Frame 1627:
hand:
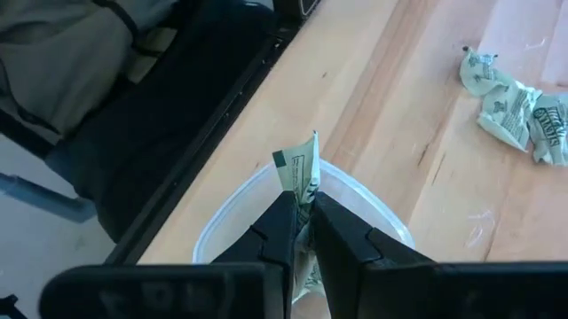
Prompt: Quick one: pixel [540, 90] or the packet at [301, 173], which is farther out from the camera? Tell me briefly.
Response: Looks like pixel [540, 90].

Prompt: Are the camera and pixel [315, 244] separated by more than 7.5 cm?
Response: yes

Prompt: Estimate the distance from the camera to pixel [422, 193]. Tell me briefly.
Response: 18.4 cm or so.

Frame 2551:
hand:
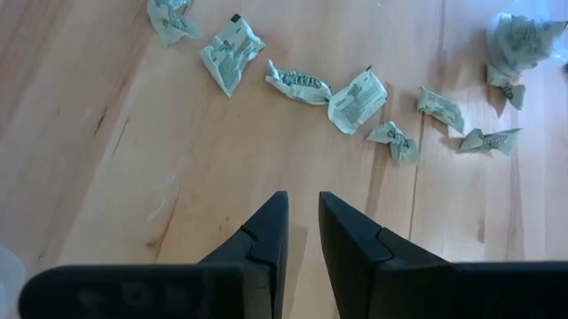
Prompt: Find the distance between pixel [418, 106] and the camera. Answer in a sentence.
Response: It's roughly 24.9 cm from the lens.

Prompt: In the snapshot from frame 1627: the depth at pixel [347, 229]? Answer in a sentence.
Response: I'd estimate 7.7 cm.

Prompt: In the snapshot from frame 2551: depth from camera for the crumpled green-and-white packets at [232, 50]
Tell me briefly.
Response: 19.4 cm.

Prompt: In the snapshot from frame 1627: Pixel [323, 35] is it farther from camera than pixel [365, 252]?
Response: yes

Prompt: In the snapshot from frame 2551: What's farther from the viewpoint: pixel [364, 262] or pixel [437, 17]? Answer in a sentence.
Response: It would be pixel [437, 17].

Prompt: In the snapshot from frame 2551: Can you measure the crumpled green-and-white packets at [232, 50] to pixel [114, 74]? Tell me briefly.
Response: Straight line: 7.4 cm.

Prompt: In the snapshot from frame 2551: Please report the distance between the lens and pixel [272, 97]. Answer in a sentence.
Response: It's roughly 20.5 cm from the lens.

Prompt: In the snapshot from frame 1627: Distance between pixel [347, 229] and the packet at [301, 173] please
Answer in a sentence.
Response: They're about 4.0 cm apart.

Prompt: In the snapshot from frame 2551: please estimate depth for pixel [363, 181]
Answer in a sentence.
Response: Its depth is about 22.2 cm.

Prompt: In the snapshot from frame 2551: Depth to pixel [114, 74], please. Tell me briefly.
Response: Maybe 17.0 cm.

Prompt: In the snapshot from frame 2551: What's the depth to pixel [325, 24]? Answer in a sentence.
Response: It's about 23.4 cm away.

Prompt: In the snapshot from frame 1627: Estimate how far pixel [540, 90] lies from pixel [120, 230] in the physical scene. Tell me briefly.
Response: Estimated: 49.6 cm.

